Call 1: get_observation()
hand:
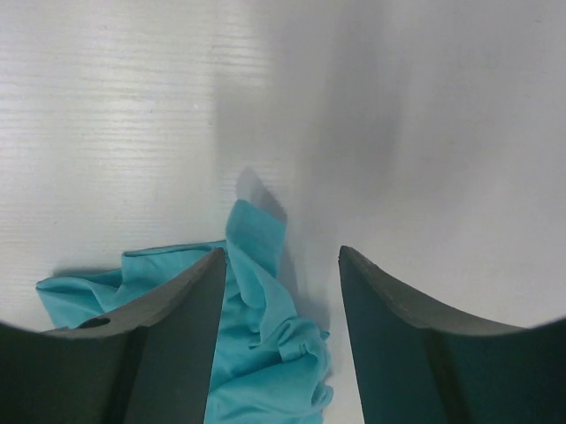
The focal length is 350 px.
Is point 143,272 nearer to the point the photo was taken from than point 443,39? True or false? False.
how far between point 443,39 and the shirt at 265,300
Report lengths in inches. 7.1 inches.
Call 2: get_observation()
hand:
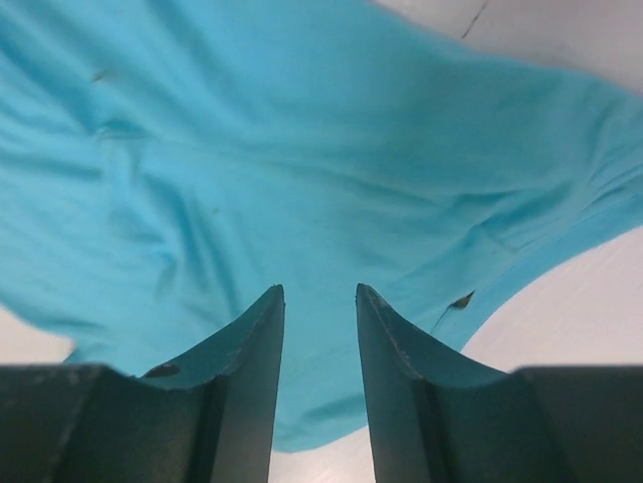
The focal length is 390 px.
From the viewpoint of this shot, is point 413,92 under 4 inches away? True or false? False.
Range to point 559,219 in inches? 7.3 inches.
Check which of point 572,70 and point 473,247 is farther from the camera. Point 473,247.
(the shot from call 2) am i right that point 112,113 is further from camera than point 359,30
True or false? True.
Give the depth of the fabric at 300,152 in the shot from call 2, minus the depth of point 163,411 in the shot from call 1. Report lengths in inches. 5.4 inches.
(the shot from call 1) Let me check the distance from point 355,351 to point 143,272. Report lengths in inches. 6.7 inches.
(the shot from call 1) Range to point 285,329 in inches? 9.2 inches.
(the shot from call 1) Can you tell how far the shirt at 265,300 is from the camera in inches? 8.5 inches.
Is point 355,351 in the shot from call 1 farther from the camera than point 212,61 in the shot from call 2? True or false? False.
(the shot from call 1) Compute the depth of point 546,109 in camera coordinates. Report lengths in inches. 8.0 inches.
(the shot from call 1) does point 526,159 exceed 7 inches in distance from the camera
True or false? True.
